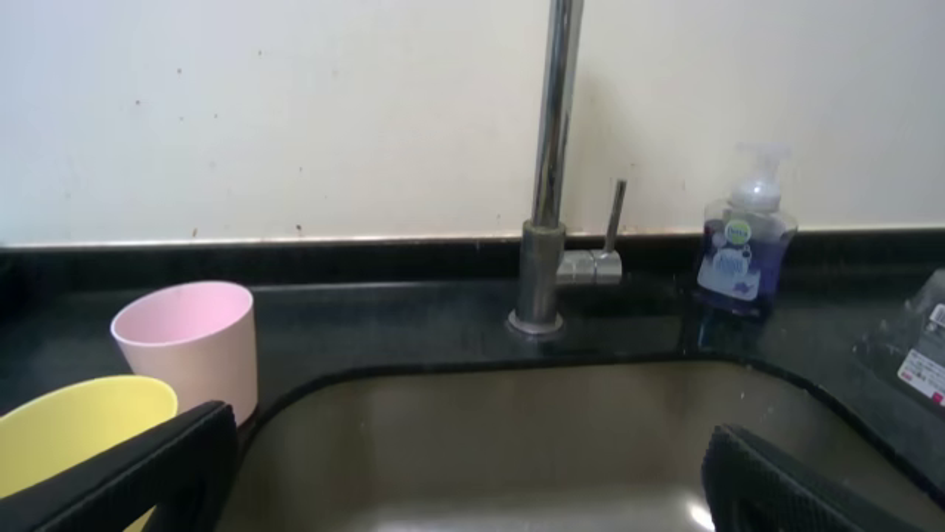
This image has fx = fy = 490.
Q: Could you work out how far sideways the hand needs to shift to line up with the soap bottle in cm?
A: Right 25.4cm
Q: Sideways adjustment for the faucet in cm?
A: Right 6.4cm
Q: Suppose you drive the end effector forward by 48cm. Would you still come up short of the soap bottle? True or false?
A: False
Q: How far forward along the approach axis does the faucet sit relative to the gripper's fingertips in cm?
A: 29.0cm
